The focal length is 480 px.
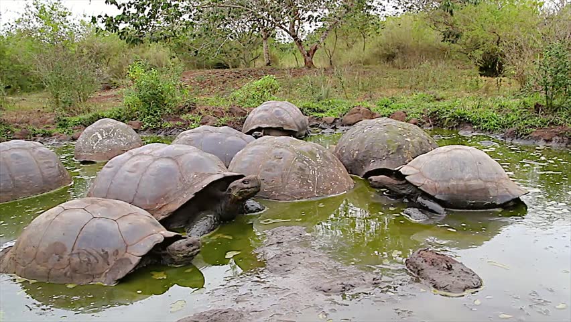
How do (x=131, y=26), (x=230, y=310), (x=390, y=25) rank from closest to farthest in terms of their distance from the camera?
1. (x=230, y=310)
2. (x=131, y=26)
3. (x=390, y=25)

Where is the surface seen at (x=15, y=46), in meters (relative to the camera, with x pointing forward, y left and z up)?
(23.98, 13.56, 5.73)

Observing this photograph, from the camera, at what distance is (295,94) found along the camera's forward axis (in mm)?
15922

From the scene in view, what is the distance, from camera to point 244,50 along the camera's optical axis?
24.8 metres

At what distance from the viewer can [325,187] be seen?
620cm

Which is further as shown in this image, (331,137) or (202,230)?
(331,137)

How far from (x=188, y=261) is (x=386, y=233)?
2.05 metres

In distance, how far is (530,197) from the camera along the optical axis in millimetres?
5953

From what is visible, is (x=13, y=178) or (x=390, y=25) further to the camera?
(x=390, y=25)

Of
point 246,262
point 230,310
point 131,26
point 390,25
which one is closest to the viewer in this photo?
point 230,310

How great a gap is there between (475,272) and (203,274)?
7.56 ft

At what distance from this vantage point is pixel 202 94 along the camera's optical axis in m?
18.1

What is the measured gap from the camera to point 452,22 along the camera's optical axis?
67.9ft

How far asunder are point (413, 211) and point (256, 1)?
12882 mm

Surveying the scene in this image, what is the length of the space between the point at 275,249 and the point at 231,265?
0.48 metres

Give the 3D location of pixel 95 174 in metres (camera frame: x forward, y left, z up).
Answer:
(8.19, 3.25, -0.22)

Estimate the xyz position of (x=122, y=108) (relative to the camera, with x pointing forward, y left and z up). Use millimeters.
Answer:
(13961, 4763, 1536)

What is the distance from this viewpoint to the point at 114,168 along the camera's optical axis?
5.23m

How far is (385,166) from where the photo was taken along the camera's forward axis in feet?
21.9

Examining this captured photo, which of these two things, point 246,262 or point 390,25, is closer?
point 246,262

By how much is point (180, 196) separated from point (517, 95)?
1019 centimetres

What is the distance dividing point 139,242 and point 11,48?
2381 cm

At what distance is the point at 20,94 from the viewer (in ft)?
72.8
